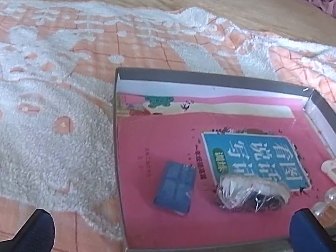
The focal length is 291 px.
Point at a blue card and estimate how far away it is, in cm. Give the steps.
Location: (174, 193)
Endpoints: (159, 182), (192, 192)
Apparent size = √((192 − 159)² + (192 − 182)²) = 34 px
Actual size ≈ 2.9 cm
Distance from the camera = focal length × actual size ÷ apparent size = 291 × 2.9 ÷ 34 = 24.8 cm
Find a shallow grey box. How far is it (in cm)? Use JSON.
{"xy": [208, 251], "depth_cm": 19.9}
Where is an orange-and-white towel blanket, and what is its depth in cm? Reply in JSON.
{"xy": [6, 126], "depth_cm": 28.6}
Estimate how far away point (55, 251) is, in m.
0.20
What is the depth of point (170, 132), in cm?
32.5
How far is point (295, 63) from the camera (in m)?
0.49
